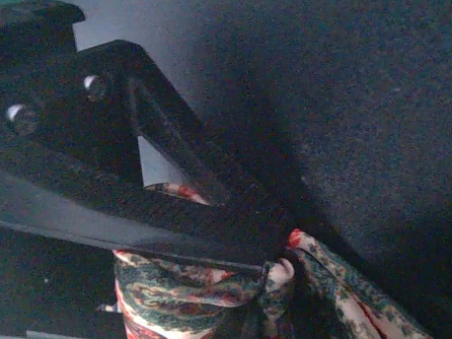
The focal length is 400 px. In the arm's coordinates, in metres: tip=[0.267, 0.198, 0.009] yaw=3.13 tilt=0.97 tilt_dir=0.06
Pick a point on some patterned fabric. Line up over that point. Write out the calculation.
Patterned fabric: pixel (172, 309)
Spot straight below the gripper: (299, 300)
Offset right in the image ≈ -0.007 m
Offset up in the image ≈ 0.008 m (as if seen from straight overhead; perspective puts the point's pixel below the landing spot)
Image right, in the arm's axes = (cos(yaw), sin(yaw)) = (cos(3.13), sin(3.13)) = (-1.000, 0.012)
Image up, in the arm's axes = (-sin(yaw), cos(yaw)) = (-0.012, -1.000)
Move = offset right × image right + offset up × image up = -0.007 × (-1.000, 0.012) + 0.008 × (-0.012, -1.000) = (0.007, -0.008) m
Target = tip + move = (0.267, 0.198) + (0.007, -0.008) = (0.274, 0.190) m
Distance to move = √(0.007² + (-0.008)²) = 0.011 m
Lined up already (within 0.02 m)? 0.011 < 0.02, so yes
